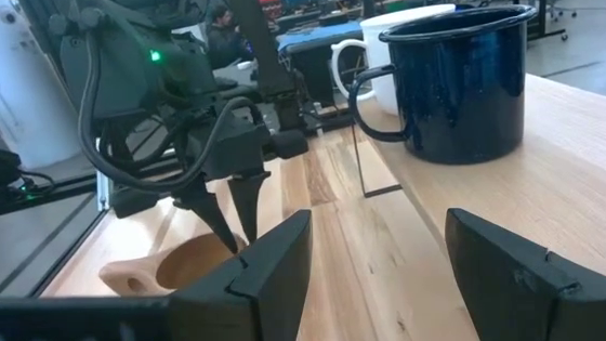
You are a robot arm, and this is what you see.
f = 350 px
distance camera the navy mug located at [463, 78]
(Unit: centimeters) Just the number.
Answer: 21.2
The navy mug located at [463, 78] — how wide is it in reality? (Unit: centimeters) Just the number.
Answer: 10.5
